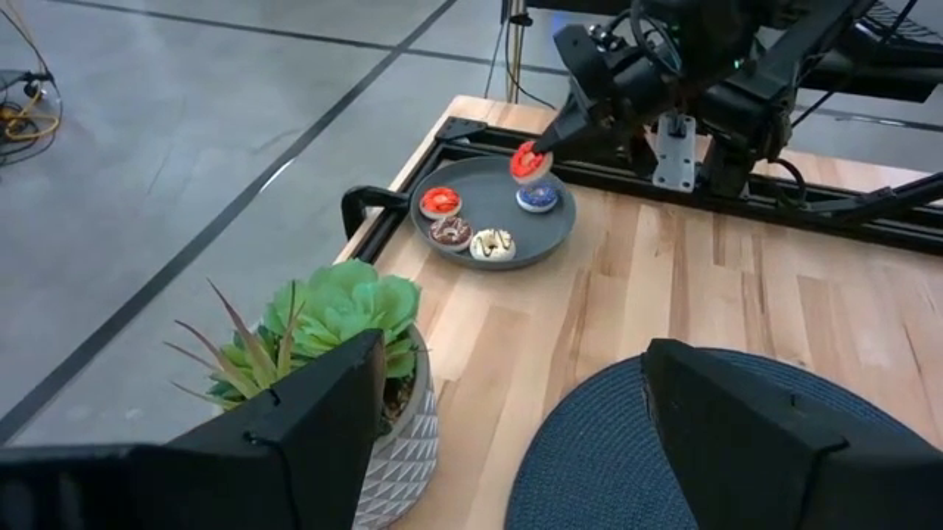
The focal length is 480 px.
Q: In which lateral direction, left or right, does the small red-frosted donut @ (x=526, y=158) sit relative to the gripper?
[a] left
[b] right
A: b
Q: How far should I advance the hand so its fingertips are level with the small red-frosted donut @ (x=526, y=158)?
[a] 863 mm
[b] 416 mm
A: b
